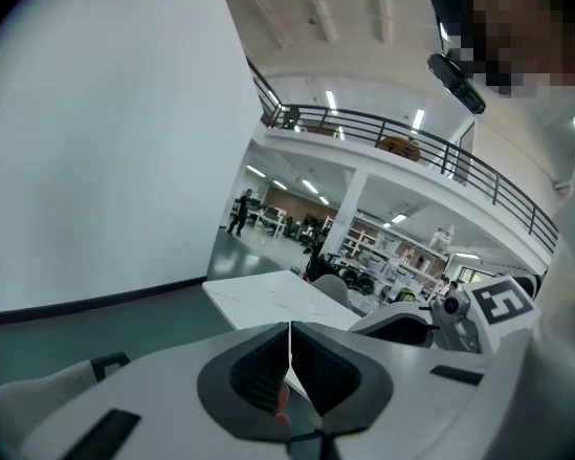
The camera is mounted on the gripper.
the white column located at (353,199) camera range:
2.86 m
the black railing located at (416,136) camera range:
2.68 m
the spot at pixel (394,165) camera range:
2.68 m
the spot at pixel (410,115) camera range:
2.50 m
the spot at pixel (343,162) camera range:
3.19 m
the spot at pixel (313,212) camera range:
5.00 m
